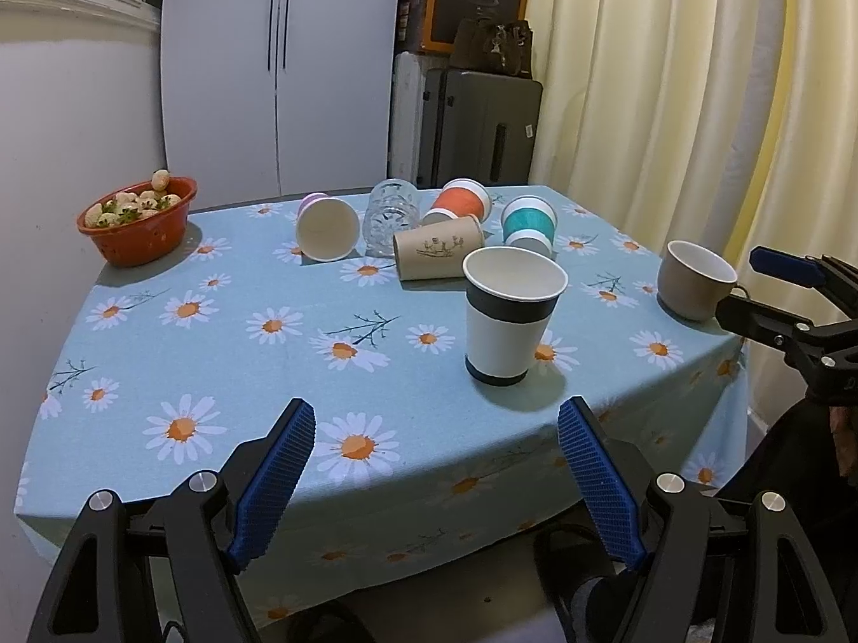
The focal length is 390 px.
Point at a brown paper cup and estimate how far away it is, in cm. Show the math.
Pixel: (431, 251)
Opposite edges: (396, 261), (484, 241)
Size in pixels = √((484 − 396)² + (261 − 241)²) = 90 px
Real size ≈ 9.1 cm
Distance = focal length × real size ÷ size in pixels = 390 × 9.1 ÷ 90 = 39.4 cm
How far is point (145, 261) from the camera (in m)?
0.399
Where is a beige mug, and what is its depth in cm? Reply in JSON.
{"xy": [693, 280], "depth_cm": 37.3}
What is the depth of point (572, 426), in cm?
10.4
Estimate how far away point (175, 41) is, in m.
1.031
